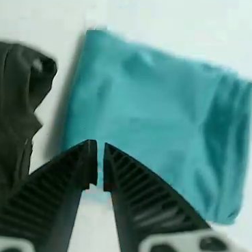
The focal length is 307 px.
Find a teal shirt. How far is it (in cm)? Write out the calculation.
Position in the image: (162, 113)
Edges: (68, 97), (247, 154)
Apparent size = sqrt((247 - 68)**2 + (154 - 97)**2) = 188 px
Physical size ~ 15.9 cm
Depth = focal length * physical size / apparent size = 307 * 15.9 / 188 = 26.0 cm
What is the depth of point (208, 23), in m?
0.338
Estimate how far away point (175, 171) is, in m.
0.251
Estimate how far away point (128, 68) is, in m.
0.267
